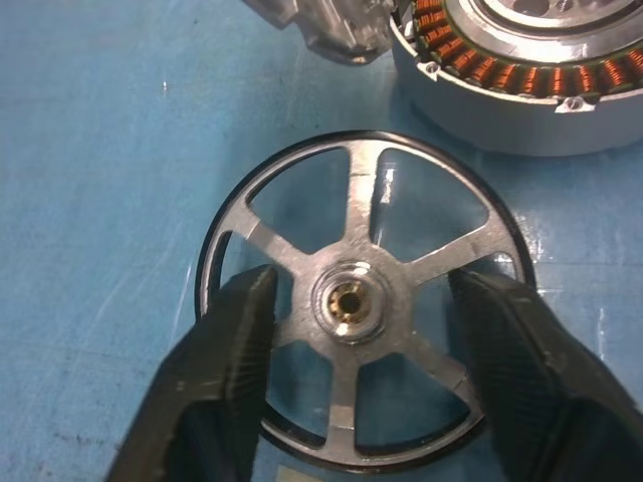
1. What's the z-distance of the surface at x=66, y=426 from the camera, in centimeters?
14.0 cm
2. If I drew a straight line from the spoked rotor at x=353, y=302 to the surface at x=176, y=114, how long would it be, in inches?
4.6 in
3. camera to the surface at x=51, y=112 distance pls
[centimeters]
18.8 cm
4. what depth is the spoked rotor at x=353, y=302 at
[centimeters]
9.9 cm
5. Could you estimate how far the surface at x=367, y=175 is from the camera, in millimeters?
107 mm
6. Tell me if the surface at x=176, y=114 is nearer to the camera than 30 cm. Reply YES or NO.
YES
